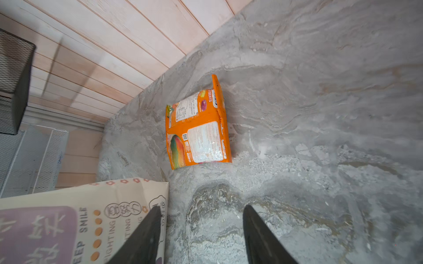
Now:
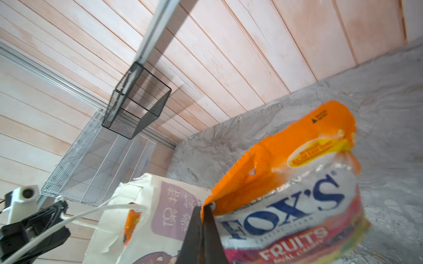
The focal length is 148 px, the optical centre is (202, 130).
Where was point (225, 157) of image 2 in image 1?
[151, 130]
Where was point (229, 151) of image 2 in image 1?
[154, 122]
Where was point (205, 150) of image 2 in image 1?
[132, 126]
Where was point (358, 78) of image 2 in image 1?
[272, 1]
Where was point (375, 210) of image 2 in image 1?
[287, 159]
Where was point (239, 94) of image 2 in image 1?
[150, 44]
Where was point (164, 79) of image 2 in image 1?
[22, 31]
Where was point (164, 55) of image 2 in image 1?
out of view
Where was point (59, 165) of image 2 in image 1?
out of view
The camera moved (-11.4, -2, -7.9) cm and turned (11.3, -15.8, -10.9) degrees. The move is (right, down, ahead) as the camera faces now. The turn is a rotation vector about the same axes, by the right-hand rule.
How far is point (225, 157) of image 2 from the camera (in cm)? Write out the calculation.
Match in image 1: (151, 130)
Lens distortion: small
With the camera's turn undone = (151, 130) rotated by (-11.3, 15.8, 10.9) degrees = (191, 153)
Shift in x = 191 − 225 = -34 px
Pixels from centre = 191 − 202 = -11 px
Depth = (focal length × move right − pixels from centre × move ahead) / shift = (148 × (-11.4) − (-11) × (-7.9)) / (-34) = (-1687.2 − 86.9) / (-34) = -1774.1 / (-34) = 52.2 cm
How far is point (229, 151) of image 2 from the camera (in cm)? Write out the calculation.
Match in image 1: (154, 122)
Lens distortion: small
With the camera's turn undone = (154, 122) rotated by (-11.3, 15.8, 10.9) degrees = (196, 146)
Shift in x = 196 − 229 = -33 px
Pixels from centre = 196 − 202 = -6 px
Depth = (focal length × move right − pixels from centre × move ahead) / shift = (148 × (-11.4) − (-6) × (-7.9)) / (-33) = (-1687.2 − 47.4) / (-33) = -1734.6 / (-33) = 52.6 cm
